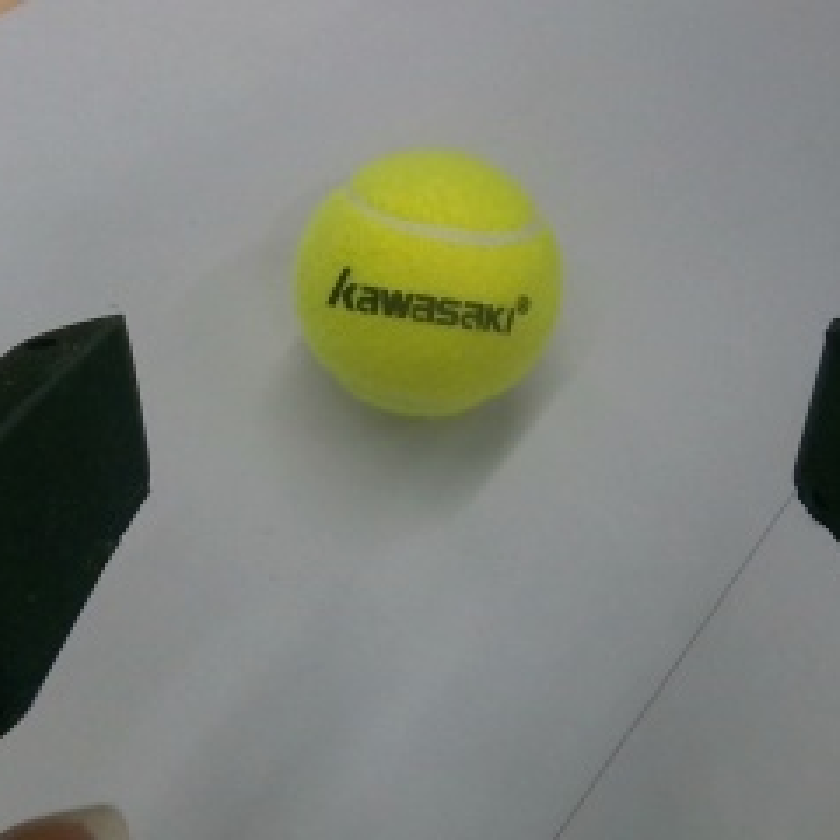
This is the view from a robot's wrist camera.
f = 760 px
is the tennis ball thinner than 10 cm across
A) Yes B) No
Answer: A
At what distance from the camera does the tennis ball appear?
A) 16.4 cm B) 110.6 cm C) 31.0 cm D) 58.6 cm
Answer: A
